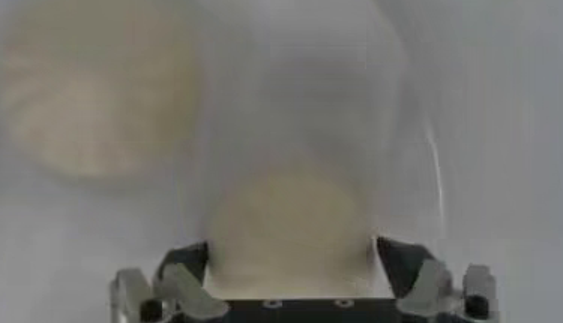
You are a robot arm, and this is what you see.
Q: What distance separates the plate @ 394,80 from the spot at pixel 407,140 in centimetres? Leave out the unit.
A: 3
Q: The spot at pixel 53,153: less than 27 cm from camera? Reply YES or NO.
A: YES
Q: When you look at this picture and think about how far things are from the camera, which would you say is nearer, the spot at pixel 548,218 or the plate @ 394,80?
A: plate @ 394,80
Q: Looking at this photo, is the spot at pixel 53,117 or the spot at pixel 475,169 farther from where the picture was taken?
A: spot at pixel 475,169
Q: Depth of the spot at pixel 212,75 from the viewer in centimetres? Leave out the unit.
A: 22
